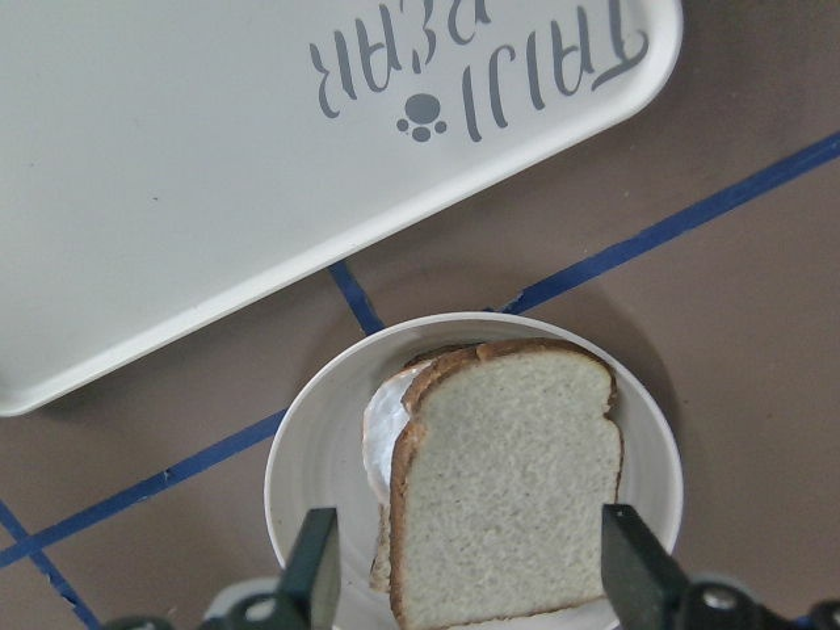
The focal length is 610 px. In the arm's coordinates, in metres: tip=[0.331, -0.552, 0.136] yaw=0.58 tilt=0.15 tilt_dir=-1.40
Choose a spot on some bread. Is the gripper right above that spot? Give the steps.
Bread: at (505, 466)
Where the gripper would land: (464, 397)
Error right in the image ≈ 0.017 m
Error up in the image ≈ -0.035 m
Image right, in the arm's axes = (cos(yaw), sin(yaw)) = (cos(0.58), sin(0.58)) = (0.836, 0.548)
Image up, in the arm's axes = (-sin(yaw), cos(yaw)) = (-0.548, 0.836)
Move = error right × image right + error up × image up = 0.017 × (0.836, 0.548) + (-0.035) × (-0.548, 0.836) = (0.033, -0.020) m
Target = tip + move = (0.331, -0.552) + (0.033, -0.020) = (0.364, -0.572) m
Length of the move = √(0.033² + (-0.020)²) = 0.039 m
Lined up (within 0.02 m)? 0.039 ≥ 0.02, so no
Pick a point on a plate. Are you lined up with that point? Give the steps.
Plate: at (313, 471)
Where the gripper would land: (464, 397)
Error right in the image ≈ -0.077 m
Error up in the image ≈ -0.055 m
Image right, in the arm's axes = (cos(yaw), sin(yaw)) = (cos(0.58), sin(0.58)) = (0.836, 0.548)
Image up, in the arm's axes = (-sin(yaw), cos(yaw)) = (-0.548, 0.836)
Move = error right × image right + error up × image up = -0.077 × (0.836, 0.548) + (-0.055) × (-0.548, 0.836) = (-0.034, -0.088) m
Target = tip + move = (0.331, -0.552) + (-0.034, -0.088) = (0.297, -0.640) m
Length of the move = √((-0.034)² + (-0.088)²) = 0.094 m
Lined up (within 0.02 m)? 0.094 ≥ 0.02, so no
